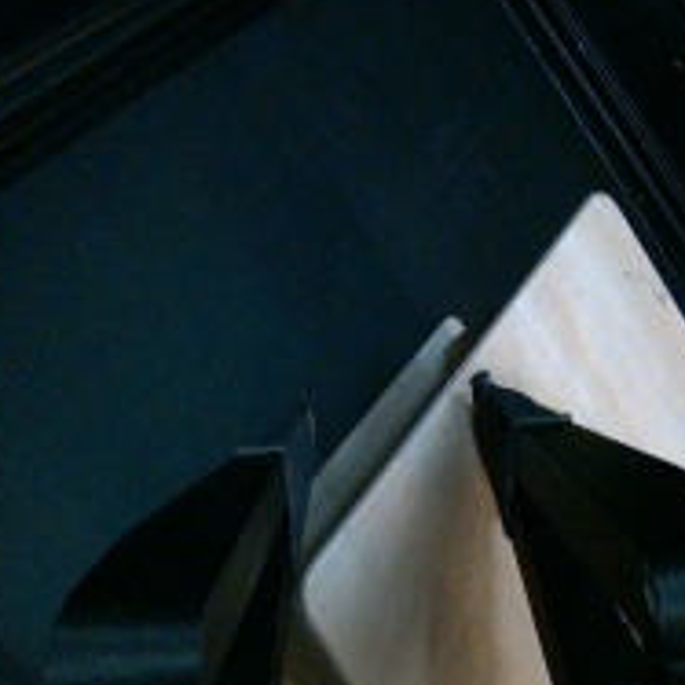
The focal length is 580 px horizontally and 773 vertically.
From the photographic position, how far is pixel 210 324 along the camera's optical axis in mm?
258

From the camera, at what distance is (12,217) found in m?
0.238

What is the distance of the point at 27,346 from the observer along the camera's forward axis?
23.0cm

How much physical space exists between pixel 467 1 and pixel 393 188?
0.126 m

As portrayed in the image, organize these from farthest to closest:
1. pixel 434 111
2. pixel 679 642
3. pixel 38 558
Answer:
pixel 434 111, pixel 38 558, pixel 679 642

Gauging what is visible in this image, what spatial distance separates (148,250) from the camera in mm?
255

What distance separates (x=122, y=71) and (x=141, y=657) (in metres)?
0.241

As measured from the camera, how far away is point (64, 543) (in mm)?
225

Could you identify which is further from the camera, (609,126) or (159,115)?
(609,126)

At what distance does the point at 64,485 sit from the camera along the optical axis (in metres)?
0.229

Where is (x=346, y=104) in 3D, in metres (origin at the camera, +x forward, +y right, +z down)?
(0.309, 0.002, -0.096)

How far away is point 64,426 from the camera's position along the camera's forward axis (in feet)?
0.752

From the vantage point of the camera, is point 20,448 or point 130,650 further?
point 20,448

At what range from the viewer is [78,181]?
250 mm

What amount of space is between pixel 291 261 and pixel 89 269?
87 millimetres

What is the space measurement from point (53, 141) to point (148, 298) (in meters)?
0.065

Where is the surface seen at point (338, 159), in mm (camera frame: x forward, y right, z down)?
(300, -1, -72)

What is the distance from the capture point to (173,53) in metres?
0.277

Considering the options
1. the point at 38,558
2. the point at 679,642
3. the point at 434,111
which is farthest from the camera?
the point at 434,111

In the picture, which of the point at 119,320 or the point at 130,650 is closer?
the point at 130,650

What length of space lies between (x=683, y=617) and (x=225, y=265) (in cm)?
22.5

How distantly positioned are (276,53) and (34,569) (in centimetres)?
20.8

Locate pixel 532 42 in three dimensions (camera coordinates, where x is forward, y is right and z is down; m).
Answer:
(0.379, 0.130, -0.153)
